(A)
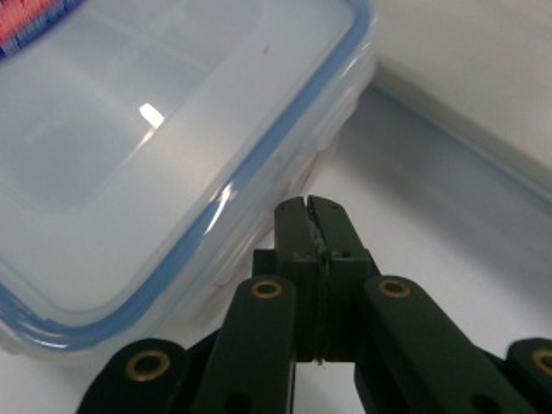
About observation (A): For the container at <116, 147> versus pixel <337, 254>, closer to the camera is pixel <337, 254>.
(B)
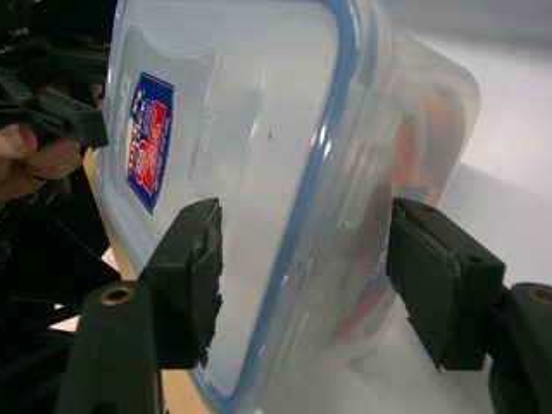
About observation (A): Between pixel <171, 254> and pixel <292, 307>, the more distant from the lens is pixel <171, 254>.
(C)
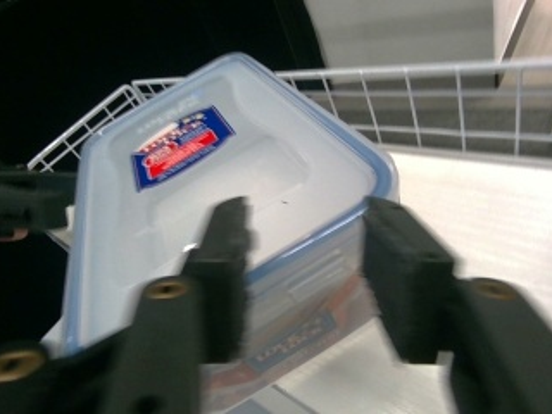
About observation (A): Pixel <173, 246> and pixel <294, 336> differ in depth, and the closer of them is pixel <294, 336>.
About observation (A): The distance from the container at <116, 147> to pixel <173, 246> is 62 millimetres.
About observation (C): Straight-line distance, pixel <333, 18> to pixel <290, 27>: 532 millimetres.
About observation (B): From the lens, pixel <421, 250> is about 78 millimetres away.
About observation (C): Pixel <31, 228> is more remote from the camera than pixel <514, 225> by 56 millimetres.
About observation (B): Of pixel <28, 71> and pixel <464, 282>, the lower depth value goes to pixel <464, 282>.
